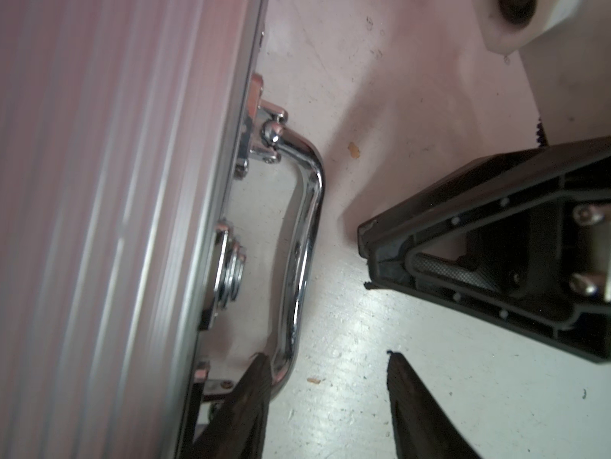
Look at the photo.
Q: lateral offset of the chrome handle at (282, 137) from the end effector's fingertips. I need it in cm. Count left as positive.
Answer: 1.9
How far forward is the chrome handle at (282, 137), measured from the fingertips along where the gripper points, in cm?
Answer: 5.6
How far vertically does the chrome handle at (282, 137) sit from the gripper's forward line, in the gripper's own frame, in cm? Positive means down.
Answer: -6.9
